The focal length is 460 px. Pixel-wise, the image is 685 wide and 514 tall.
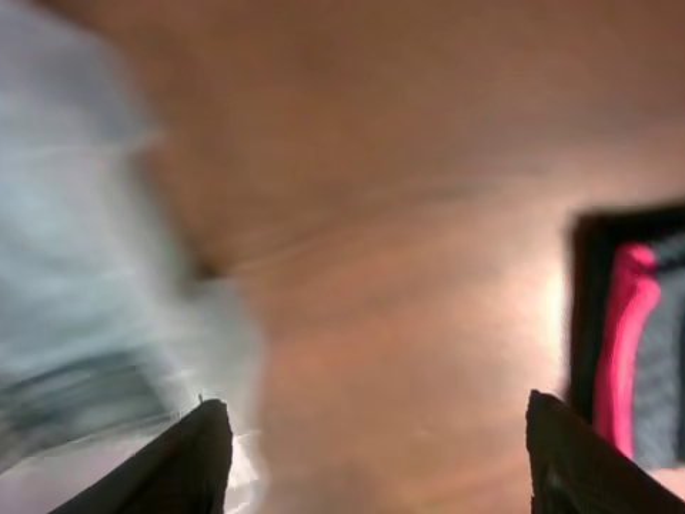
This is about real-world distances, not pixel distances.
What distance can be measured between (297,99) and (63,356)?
0.851 feet

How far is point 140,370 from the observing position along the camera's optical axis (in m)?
0.36

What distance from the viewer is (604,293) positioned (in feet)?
1.04

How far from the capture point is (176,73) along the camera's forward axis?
28.9 centimetres

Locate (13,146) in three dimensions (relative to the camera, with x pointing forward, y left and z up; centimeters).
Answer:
(29.9, 20.9, 7.0)

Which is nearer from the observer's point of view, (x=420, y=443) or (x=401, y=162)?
(x=401, y=162)

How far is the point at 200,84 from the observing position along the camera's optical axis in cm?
29.1

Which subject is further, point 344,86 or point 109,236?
point 109,236

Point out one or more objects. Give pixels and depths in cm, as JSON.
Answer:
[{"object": "container", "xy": [36, 286], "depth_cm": 33.6}]

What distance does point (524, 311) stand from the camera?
0.34 meters

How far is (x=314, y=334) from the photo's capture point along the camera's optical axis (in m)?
0.35

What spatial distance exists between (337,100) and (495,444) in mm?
298

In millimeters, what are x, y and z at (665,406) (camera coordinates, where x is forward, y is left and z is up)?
(330, -238, -110)

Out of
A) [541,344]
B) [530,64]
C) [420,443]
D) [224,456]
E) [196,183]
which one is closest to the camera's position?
[224,456]

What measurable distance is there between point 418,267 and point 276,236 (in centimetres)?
10.2

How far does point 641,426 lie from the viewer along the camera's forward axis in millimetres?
333

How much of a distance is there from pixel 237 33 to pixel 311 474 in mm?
339

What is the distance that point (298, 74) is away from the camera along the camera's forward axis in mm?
288
